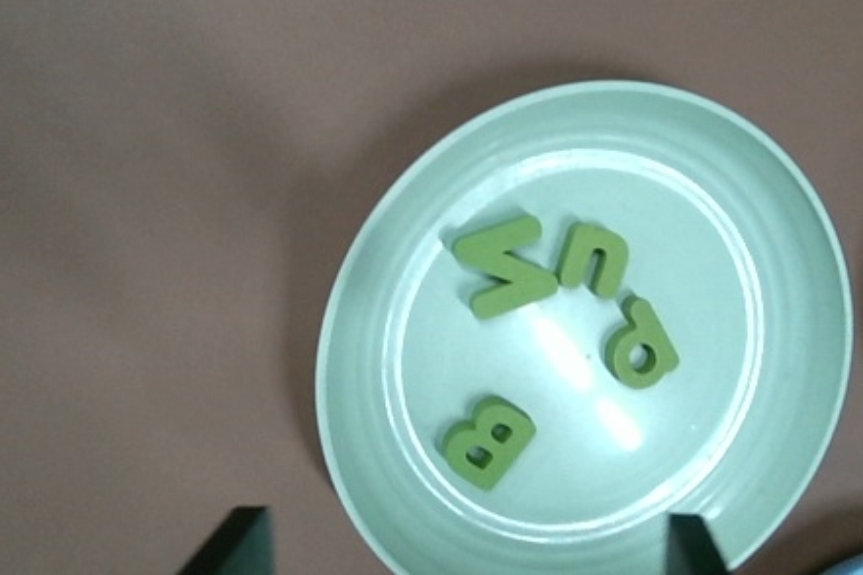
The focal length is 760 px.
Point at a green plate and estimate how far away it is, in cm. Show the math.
Pixel: (353, 382)
Edge pixels: (343, 500), (824, 210)
Span in pixels = sqrt((824 - 343)^2 + (500 - 210)^2) = 562 px
Physical span ≈ 19.4 cm
Depth = focal length * physical span / span in pixels = 760 * 19.4 / 562 = 26.2 cm
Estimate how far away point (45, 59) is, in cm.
22.3
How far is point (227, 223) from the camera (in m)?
0.244
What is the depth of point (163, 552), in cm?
25.7
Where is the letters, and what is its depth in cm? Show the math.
Pixel: (492, 444)
Edge pixels: (459, 473), (515, 405)
Span in pixels = sqrt((515 - 459)^2 + (473 - 405)^2) = 88 px
Physical span ≈ 3.2 cm
Depth = focal length * physical span / span in pixels = 760 * 3.2 / 88 = 27.6 cm
